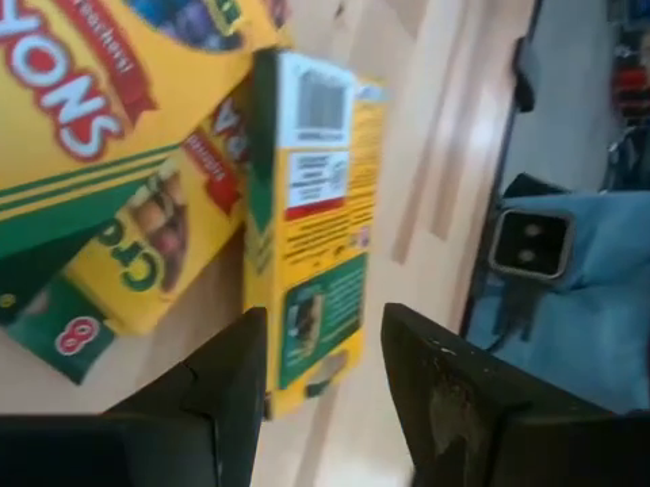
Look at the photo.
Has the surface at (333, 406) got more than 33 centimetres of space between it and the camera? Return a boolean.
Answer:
false
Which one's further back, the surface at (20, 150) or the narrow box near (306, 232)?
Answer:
That's the narrow box near (306, 232).
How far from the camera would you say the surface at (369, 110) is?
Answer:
The surface at (369, 110) sits about 16.3 centimetres away.
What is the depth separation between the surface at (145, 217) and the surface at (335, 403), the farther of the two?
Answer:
Roughly 8.9 centimetres.
